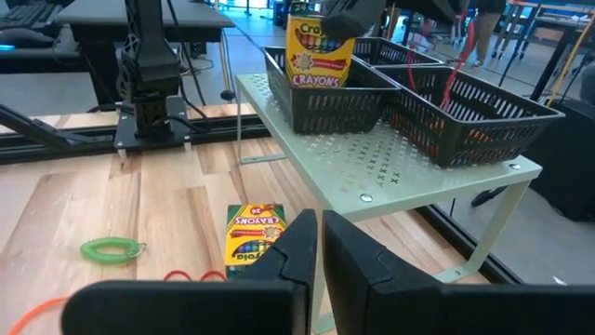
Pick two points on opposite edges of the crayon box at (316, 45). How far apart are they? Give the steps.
Actual size ≈ 7.4 cm
Edge pixels: (286, 42), (353, 49)
Size in the image = √((353 − 286)² + (49 − 42)²) = 67 px
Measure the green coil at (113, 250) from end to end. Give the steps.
Actual size ≈ 6.8 cm
Edge pixels: (80, 250), (143, 250)
Size in the image = 143 − 80 = 63 px
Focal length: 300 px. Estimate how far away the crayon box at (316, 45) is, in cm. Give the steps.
Distance from the camera = focal length × actual size / size in the image = 300 × 7.4 / 67 = 33.1 cm
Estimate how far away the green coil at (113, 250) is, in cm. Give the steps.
Distance from the camera = focal length × actual size / size in the image = 300 × 6.8 / 63 = 32.4 cm
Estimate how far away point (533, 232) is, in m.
1.71
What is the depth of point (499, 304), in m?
0.03
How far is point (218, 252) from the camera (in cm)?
36.3
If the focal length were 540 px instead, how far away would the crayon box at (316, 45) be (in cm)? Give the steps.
Distance from the camera = focal length × actual size / size in the image = 540 × 7.4 / 67 = 59.6 cm
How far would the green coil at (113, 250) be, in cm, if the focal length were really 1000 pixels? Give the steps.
Distance from the camera = focal length × actual size / size in the image = 1000 × 6.8 / 63 = 107.9 cm
